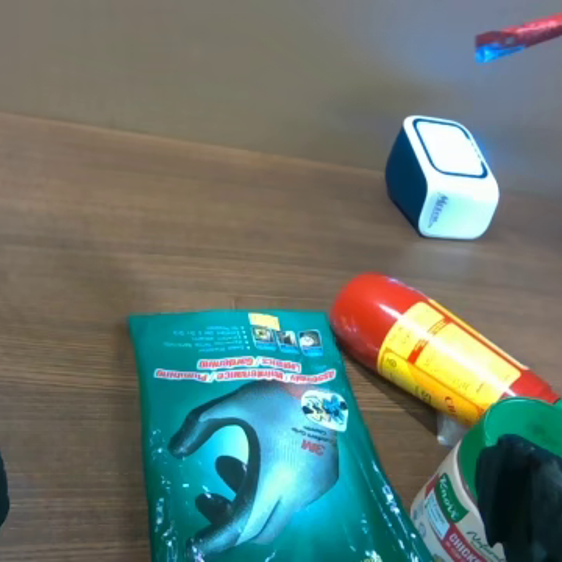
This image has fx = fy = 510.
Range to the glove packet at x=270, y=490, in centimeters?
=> Roughly 24.5 centimeters from the viewpoint.
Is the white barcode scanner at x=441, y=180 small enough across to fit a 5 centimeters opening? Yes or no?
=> No
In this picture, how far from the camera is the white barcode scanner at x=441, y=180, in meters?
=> About 0.506 meters.
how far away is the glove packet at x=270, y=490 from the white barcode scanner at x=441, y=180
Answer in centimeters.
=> Just about 37.7 centimeters.
